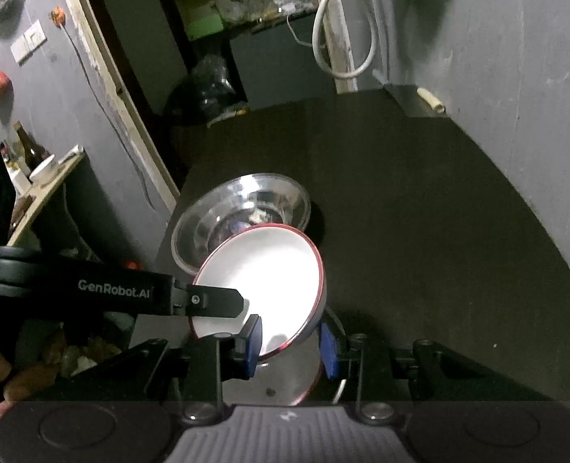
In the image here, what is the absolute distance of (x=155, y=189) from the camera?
1.079 metres

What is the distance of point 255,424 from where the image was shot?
48 mm

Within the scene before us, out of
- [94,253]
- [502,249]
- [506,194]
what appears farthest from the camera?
[94,253]

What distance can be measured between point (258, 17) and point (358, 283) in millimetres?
2036

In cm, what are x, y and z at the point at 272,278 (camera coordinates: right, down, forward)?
(-0.7, 2.8, 17.5)

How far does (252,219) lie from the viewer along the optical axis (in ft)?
1.168

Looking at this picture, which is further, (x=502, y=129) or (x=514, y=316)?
(x=502, y=129)

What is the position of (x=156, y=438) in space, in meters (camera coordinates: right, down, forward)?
(-0.024, 0.037, 0.042)

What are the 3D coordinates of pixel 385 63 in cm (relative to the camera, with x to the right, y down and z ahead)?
(28.2, -48.3, 72.7)

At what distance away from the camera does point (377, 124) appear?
0.483 meters

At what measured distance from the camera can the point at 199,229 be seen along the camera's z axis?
1.152 ft

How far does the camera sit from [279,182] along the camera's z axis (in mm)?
359

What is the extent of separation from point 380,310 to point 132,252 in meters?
1.325

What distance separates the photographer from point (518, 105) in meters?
0.255

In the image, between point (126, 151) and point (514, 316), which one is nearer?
point (514, 316)

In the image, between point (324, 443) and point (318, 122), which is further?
point (318, 122)

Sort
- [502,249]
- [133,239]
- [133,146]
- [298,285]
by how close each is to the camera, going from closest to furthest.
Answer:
[298,285] < [502,249] < [133,146] < [133,239]

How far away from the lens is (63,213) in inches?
37.31

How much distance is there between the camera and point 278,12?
1.082 meters

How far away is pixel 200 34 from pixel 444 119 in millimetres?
1864

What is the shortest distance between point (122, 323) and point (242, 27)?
1908 millimetres

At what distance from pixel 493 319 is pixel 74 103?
120.2 centimetres

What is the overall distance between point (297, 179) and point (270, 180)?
5.9 cm
